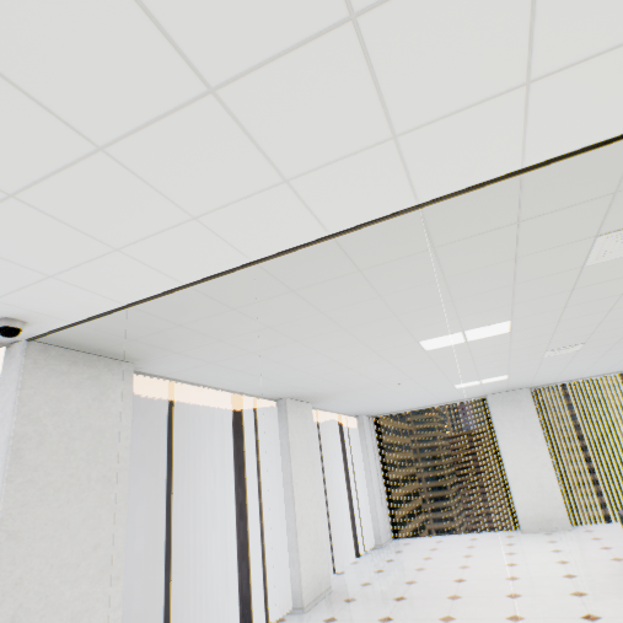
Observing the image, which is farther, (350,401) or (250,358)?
(350,401)

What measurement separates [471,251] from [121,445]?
332cm

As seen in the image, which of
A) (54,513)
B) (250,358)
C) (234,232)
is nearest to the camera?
(234,232)

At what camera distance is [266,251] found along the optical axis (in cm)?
228

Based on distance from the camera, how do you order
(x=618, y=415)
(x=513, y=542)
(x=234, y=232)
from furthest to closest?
(x=618, y=415) → (x=513, y=542) → (x=234, y=232)

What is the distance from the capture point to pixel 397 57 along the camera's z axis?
50.5 inches

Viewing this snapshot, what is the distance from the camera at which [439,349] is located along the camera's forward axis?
4.73 meters

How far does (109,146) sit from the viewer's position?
1523 mm

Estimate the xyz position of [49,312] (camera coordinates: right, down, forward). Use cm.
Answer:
(-172, 1, 273)

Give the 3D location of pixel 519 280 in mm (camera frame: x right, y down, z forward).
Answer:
(1666, -241, 3042)

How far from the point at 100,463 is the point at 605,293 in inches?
186

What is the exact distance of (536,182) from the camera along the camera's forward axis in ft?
6.33

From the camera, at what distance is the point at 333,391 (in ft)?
21.2

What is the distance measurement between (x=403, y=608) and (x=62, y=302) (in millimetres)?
5334

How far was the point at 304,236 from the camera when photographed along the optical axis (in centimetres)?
218

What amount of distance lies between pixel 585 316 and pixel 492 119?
11.6 ft

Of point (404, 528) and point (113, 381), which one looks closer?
point (113, 381)

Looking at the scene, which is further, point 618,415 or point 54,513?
point 618,415

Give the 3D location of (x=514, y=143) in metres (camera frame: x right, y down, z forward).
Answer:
(0.88, -0.73, 1.67)

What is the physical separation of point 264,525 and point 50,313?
185 inches

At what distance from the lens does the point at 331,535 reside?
73284 millimetres

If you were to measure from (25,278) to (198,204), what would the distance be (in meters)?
1.20

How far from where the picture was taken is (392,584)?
236 inches
